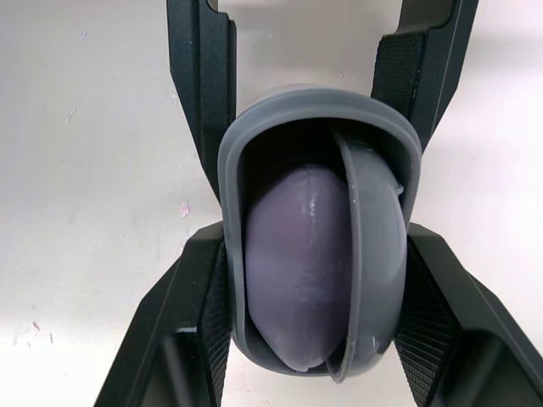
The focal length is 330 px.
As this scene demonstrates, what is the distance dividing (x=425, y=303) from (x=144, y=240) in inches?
4.02

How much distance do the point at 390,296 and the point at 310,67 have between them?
89 mm

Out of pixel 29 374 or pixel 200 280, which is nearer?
pixel 200 280

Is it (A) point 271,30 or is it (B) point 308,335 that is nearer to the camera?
(B) point 308,335

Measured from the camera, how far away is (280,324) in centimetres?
6.5

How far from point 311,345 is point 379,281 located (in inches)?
0.73

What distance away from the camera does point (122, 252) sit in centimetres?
12.8

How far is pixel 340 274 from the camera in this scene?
62mm

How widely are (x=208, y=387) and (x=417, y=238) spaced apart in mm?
52

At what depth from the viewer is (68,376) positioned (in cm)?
12.9

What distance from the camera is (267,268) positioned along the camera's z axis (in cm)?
6.4

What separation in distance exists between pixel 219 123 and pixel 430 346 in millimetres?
62

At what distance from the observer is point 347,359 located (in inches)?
2.49

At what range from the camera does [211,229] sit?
0.254 ft

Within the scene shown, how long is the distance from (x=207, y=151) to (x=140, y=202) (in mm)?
65

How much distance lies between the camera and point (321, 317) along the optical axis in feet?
0.207

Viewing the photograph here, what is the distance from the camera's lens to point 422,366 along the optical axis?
64 millimetres

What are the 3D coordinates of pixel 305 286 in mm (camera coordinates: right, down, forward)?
(6, 15, 62)

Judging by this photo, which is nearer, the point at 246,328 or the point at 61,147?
the point at 246,328

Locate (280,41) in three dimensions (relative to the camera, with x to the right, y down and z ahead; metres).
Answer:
(0.002, -0.059, 0.121)

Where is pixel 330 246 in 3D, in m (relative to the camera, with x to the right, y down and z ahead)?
(0.010, 0.008, 0.060)
